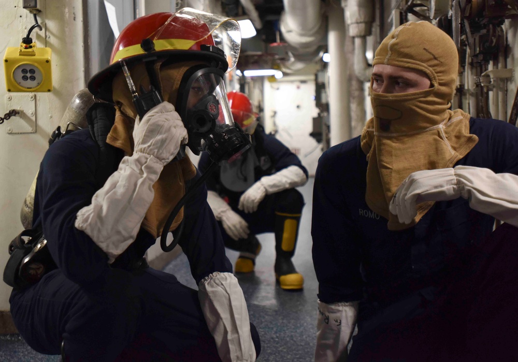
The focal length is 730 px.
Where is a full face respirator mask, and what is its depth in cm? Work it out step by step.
Pixel: (209, 115)
Edge pixels: (190, 69), (228, 161)
Span in the image = sqrt((228 - 190)^2 + (161 - 69)^2) = 100 px
Real span ≈ 22.3 cm
Distance from the camera = focal length * real span / span in the image = 730 * 22.3 / 100 = 162.8 cm
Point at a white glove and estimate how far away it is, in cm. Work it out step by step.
Pixel: (132, 183)
Edge pixels: (98, 245), (174, 108)
Span in the image = sqrt((174 - 98)^2 + (245 - 108)^2) = 157 px
Real span ≈ 32.4 cm
Distance from the camera = focal length * real span / span in the image = 730 * 32.4 / 157 = 150.6 cm
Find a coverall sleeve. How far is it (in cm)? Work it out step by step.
Pixel: (64, 205)
Edge pixels: (63, 138), (77, 283)
Span in the image = sqrt((77 - 63)^2 + (283 - 138)^2) = 146 px
Real span ≈ 30.7 cm
Distance from the camera = focal length * real span / span in the image = 730 * 30.7 / 146 = 153.5 cm
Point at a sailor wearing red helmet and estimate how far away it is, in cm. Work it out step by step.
Pixel: (259, 196)
Edge pixels: (240, 92), (282, 288)
Span in the image = sqrt((282 - 240)^2 + (288 - 92)^2) = 200 px
Real span ≈ 88.6 cm
Distance from the camera = focal length * real span / span in the image = 730 * 88.6 / 200 = 323.4 cm
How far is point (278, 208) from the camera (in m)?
3.18
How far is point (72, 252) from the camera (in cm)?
149.9
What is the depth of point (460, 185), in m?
1.54
